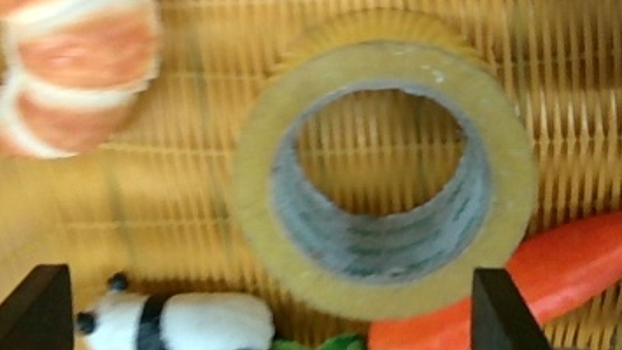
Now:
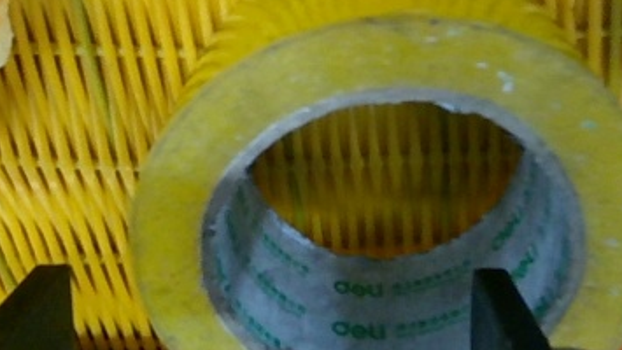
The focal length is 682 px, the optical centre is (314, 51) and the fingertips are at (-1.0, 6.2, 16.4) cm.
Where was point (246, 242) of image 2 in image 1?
[294, 193]
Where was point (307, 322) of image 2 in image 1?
[330, 244]
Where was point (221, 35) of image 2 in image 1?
[279, 65]
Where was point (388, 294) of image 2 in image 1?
[382, 235]
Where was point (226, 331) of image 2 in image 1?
[282, 235]
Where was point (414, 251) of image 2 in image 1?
[400, 212]
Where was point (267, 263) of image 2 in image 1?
[305, 208]
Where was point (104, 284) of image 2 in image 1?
[191, 239]
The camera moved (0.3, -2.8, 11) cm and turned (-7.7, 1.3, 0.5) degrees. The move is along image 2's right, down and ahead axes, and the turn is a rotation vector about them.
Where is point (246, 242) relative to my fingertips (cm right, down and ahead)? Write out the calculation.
In image 1: (294, 193)
Lens distortion: small
With the camera's turn undone = (294, 193) rotated by (7.7, -1.3, -0.5) degrees = (280, 100)
Disparity in y = 100 − 242 = -142 px
Pixels from centre = 100 − 51 = 49 px
Depth = (focal length × move down − pixels from centre × move ahead) ÷ disparity = (682 × (-2.8) − 49 × 11) ÷ (-142) = (-1909.6 − 539) ÷ (-142) = -2448.6 ÷ (-142) = 17.2 cm
Right of the camera = (x − centre x) × depth ÷ focal length = (246 − 314) × 17.2 ÷ 682 = -1.7 cm
Down from the camera = (y − centre y) × depth ÷ focal length = (242 − 51) × 17.2 ÷ 682 = 4.8 cm
Offset = (right, down, depth) − fingertips = (-1.7, 4.8, 17.2) − (-1.0, 6.2, 16.4) = (-0.7, -1.4, 0.8) cm
Is that point where the fingertips would close? maybe
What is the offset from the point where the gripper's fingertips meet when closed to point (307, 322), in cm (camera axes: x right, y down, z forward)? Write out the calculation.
In image 1: (330, 244)
Lens distortion: small
With the camera's turn undone = (330, 244) rotated by (7.7, -1.3, -0.5) degrees = (316, 148)
Disparity in y = 148 − 322 = -174 px
Pixels from centre = 148 − 51 = 97 px
Depth = (focal length × move down − pixels from centre × move ahead) ÷ disparity = (682 × (-2.8) − 97 × 11) ÷ (-174) = (-1909.6 − 1067) ÷ (-174) = -2976.6 ÷ (-174) = 17.1 cm
Right of the camera = (x − centre x) × depth ÷ focal length = (307 − 314) × 17.1 ÷ 682 = -0.2 cm
Down from the camera = (y − centre y) × depth ÷ focal length = (322 − 51) × 17.1 ÷ 682 = 6.8 cm
Offset = (right, down, depth) − fingertips = (-0.2, 6.8, 17.1) − (-1.0, 6.2, 16.4) = (0.8, 0.6, 0.7) cm
Is that point where the fingertips would close? maybe
